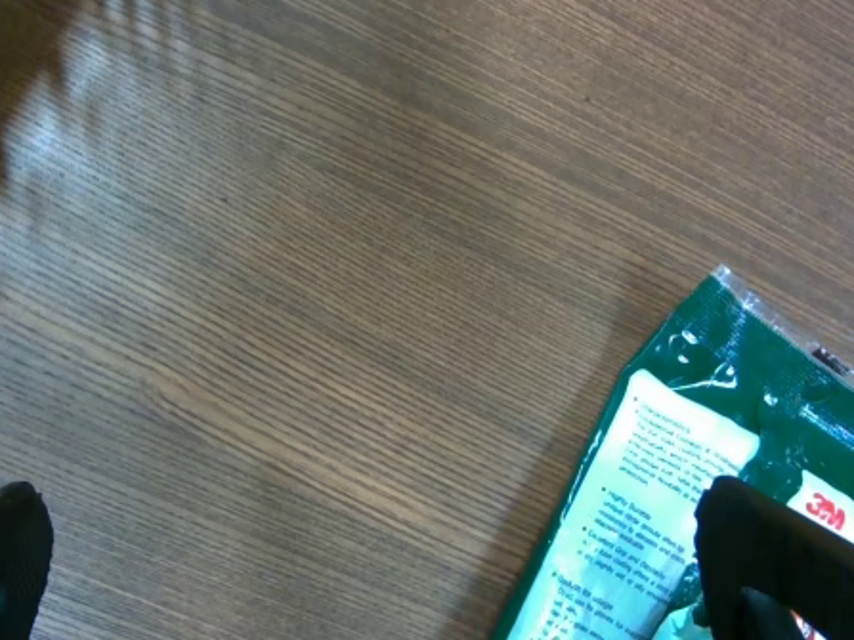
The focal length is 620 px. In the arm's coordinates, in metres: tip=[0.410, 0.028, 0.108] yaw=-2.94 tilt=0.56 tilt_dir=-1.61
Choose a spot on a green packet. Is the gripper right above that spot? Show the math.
Green packet: at (736, 402)
Where the gripper would land: (321, 424)
Offset right in the image ≈ 0.153 m
Offset up in the image ≈ 0.008 m
Image right, in the arm's axes = (cos(yaw), sin(yaw)) = (cos(-2.94), sin(-2.94)) = (-0.980, -0.200)
Image up, in the arm's axes = (-sin(yaw), cos(yaw)) = (0.200, -0.980)
Move = offset right × image right + offset up × image up = 0.153 × (-0.980, -0.200) + 0.008 × (0.200, -0.980) = (-0.148, -0.038) m
New position = tip + move = (0.410, 0.028) + (-0.148, -0.038) = (0.262, -0.010) m
Distance to move = √((-0.148)² + (-0.038)²) = 0.153 m
Lined up (within 0.02 m)? 0.153 ≥ 0.02, so no
